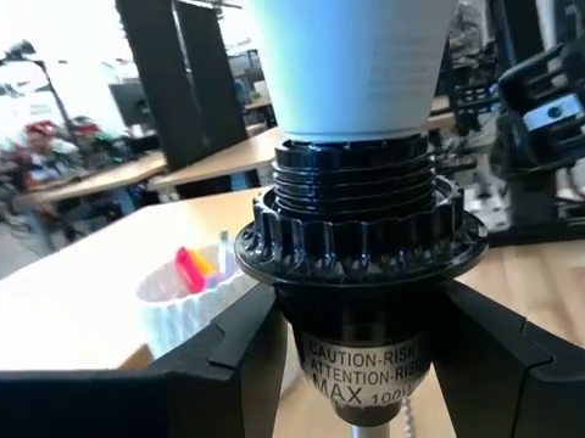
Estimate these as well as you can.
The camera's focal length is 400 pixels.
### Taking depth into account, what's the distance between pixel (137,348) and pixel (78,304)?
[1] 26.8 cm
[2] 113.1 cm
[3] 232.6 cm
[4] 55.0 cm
1

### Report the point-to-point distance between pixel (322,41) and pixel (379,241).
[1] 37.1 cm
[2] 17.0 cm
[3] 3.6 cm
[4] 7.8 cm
3

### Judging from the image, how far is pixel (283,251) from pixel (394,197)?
2.4 cm

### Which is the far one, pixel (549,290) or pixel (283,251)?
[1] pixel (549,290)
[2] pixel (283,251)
1

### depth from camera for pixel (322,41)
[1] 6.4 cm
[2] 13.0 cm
1

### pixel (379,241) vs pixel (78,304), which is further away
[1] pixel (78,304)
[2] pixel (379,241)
1

